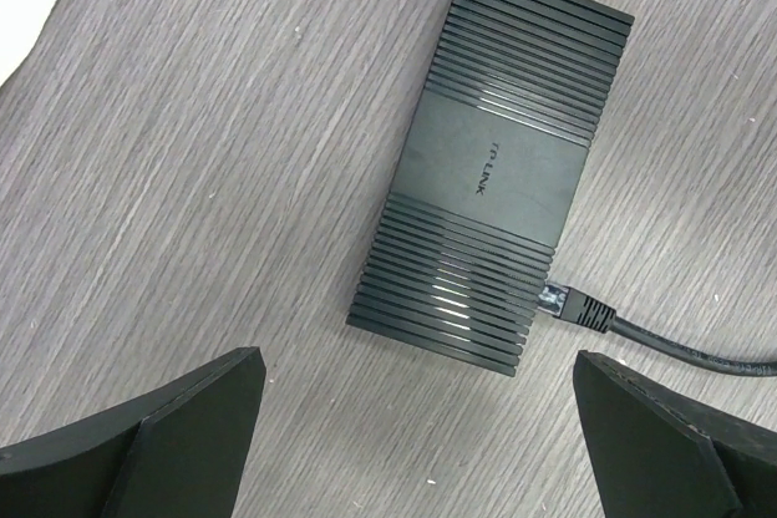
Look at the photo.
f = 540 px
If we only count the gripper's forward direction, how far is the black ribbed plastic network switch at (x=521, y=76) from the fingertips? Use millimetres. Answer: about 102 millimeters
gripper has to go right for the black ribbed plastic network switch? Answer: yes
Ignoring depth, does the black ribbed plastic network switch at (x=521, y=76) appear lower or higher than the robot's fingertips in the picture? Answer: higher
